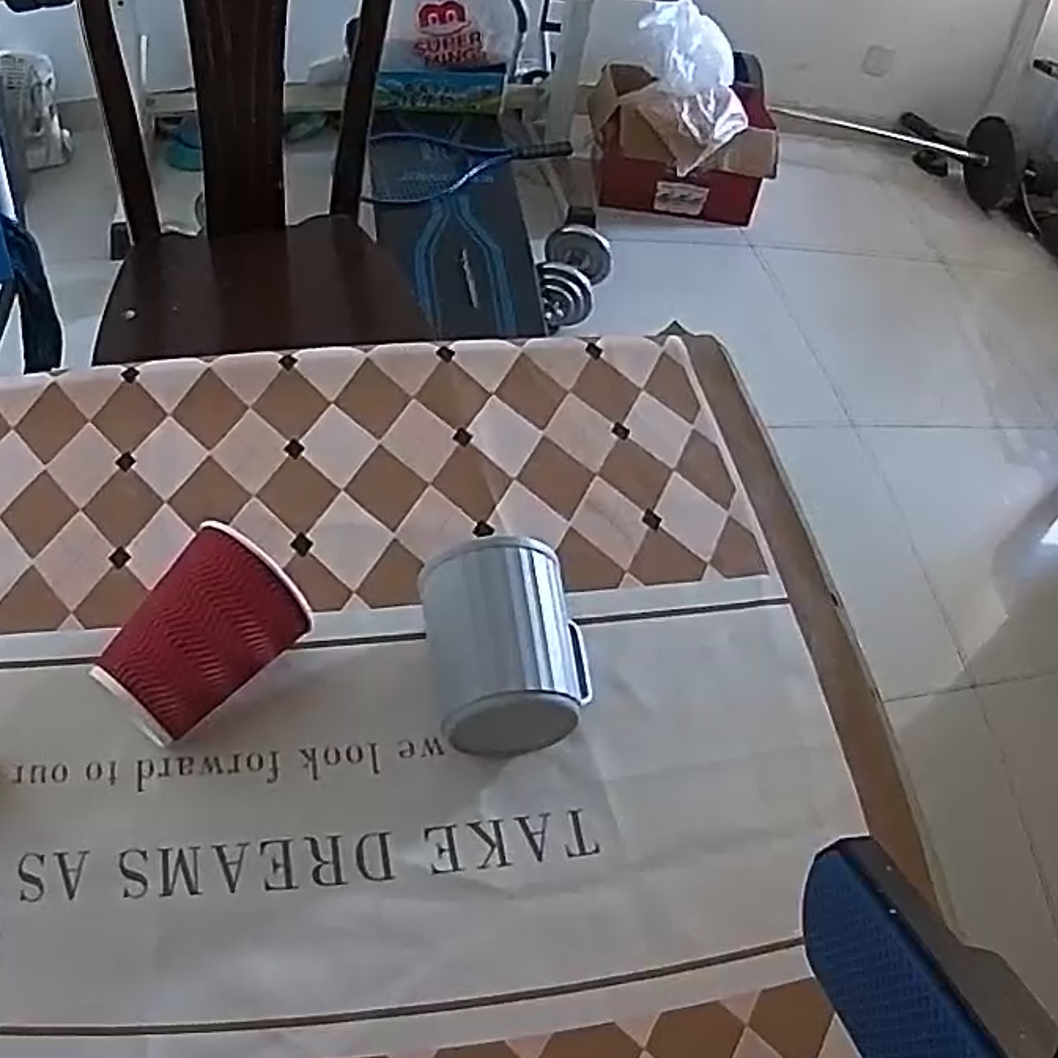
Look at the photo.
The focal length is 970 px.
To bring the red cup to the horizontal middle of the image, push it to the right.
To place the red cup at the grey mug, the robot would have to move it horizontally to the right in the image.
